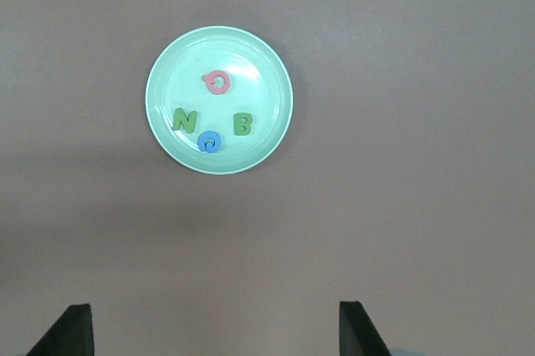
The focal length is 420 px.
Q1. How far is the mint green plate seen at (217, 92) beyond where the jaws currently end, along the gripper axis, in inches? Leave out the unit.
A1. 17.0

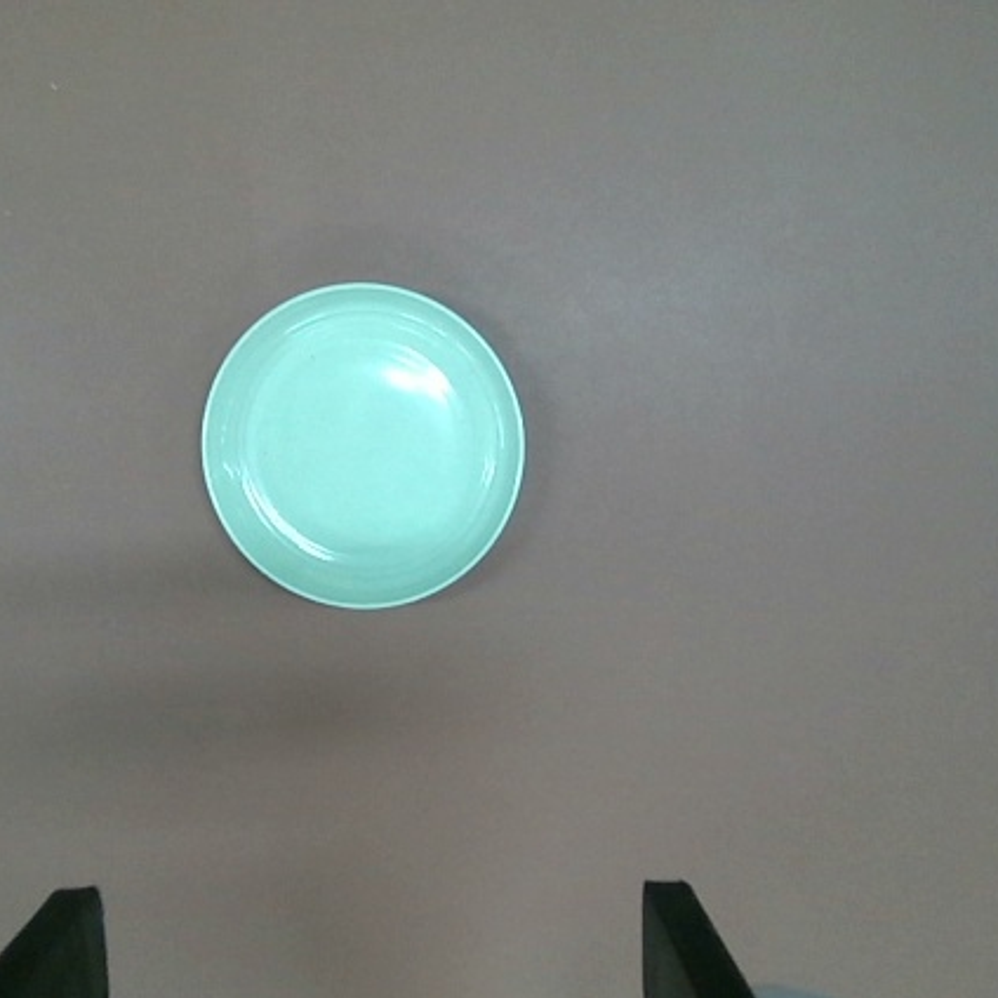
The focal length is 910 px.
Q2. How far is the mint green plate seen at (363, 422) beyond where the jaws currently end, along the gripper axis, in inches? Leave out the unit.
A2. 16.9

